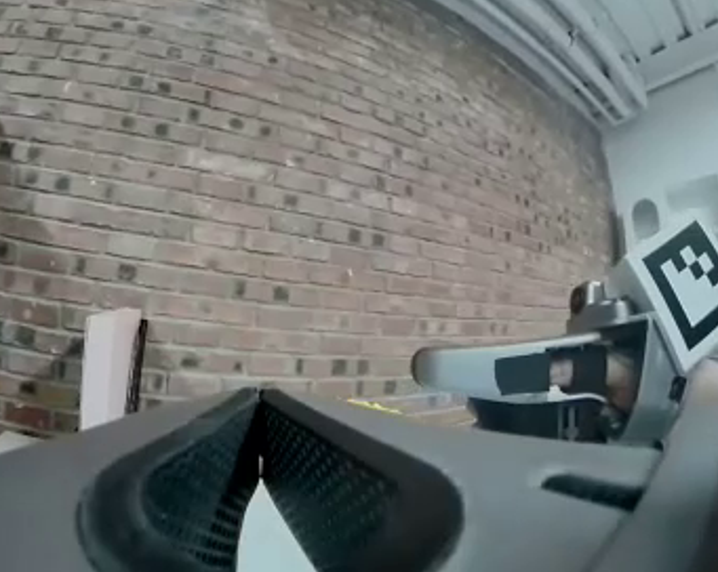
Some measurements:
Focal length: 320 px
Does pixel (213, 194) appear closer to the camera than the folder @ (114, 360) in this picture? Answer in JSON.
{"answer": false}

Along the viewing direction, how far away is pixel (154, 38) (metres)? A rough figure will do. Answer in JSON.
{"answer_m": 0.54}

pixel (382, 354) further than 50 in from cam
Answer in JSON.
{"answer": false}

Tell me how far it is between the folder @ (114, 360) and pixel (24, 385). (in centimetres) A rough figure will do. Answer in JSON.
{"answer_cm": 32}

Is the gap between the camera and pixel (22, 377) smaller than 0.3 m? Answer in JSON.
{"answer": false}

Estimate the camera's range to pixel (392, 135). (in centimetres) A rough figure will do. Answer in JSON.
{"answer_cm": 96}

